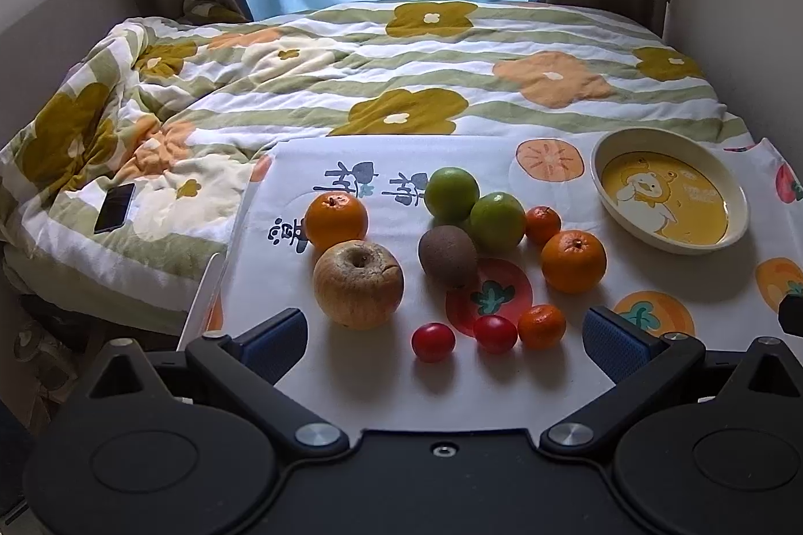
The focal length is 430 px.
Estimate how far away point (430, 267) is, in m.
0.364
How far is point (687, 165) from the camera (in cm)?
48.3
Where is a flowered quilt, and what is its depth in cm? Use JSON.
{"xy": [175, 110], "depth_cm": 94.5}
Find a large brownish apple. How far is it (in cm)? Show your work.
Position in the image: (357, 276)
Endpoints: (313, 285), (403, 285)
Size in pixels = 403 - 313 = 90 px
Physical size: about 6.9 cm
Depth = focal length * physical size / size in pixels = 430 * 6.9 / 90 = 33.0 cm
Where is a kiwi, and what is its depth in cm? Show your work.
Position in the image: (446, 252)
Endpoints: (447, 225), (447, 288)
Size in pixels = 288 - 225 = 63 px
Physical size: about 5.6 cm
Depth = focal length * physical size / size in pixels = 430 * 5.6 / 63 = 38.2 cm
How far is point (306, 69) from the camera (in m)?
1.040
